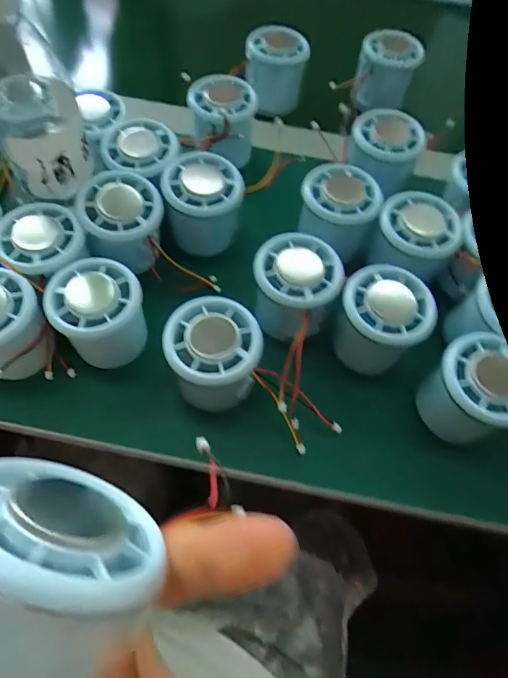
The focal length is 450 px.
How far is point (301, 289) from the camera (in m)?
0.282
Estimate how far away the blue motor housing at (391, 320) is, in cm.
30.5
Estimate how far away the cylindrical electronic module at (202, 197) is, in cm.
33.4
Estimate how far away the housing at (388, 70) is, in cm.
43.9
